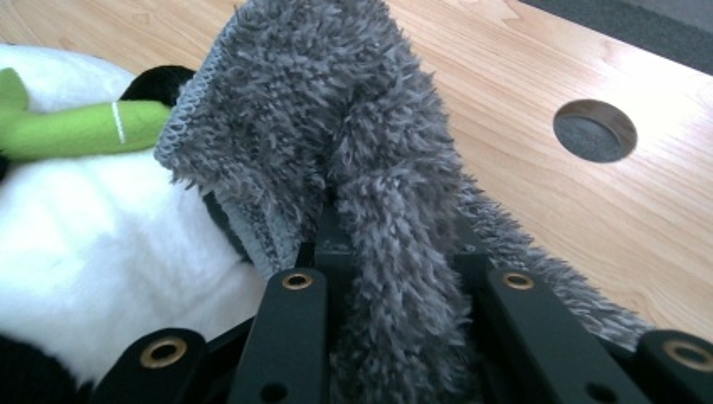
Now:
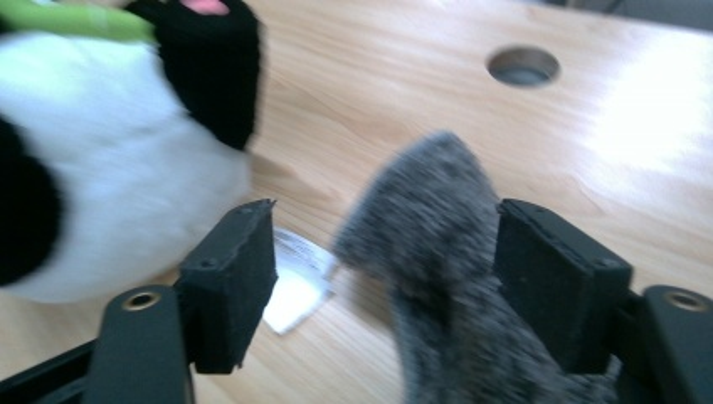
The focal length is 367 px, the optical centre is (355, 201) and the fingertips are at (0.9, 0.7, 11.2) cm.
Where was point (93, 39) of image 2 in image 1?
[108, 156]
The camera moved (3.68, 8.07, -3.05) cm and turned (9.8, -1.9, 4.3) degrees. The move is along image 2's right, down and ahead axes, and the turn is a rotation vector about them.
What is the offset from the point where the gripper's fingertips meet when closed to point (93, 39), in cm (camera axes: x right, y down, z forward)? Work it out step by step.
In image 1: (108, 156)
Lens distortion: small
With the camera's turn undone = (108, 156) rotated by (-9.8, 1.9, -4.3) degrees = (125, 237)
Parallax in y = 237 - 39 = 198 px
Pixels from centre = 237 - 201 = 36 px
Depth = (focal length * move down - pixels from centre * move ahead) / parallax = (367 * 8.07 - 36 * (-3.05)) / 198 = (2961.69 - (-109.8)) / 198 = 3071.49 / 198 = 15.5 cm
Right of the camera = (x - centre x) * depth / focal length = (93 - 355) * 15.5 / 367 = -11.1 cm
Down from the camera = (y - centre y) * depth / focal length = (39 - 201) * 15.5 / 367 = -6.8 cm
From the fingertips = (right, down, depth) - fingertips = (-11.1, -6.8, 15.5) - (0.9, 0.7, 11.2) = (-12.0, -7.5, 4.3) cm
If I closed now, would that point be between the fingertips? no
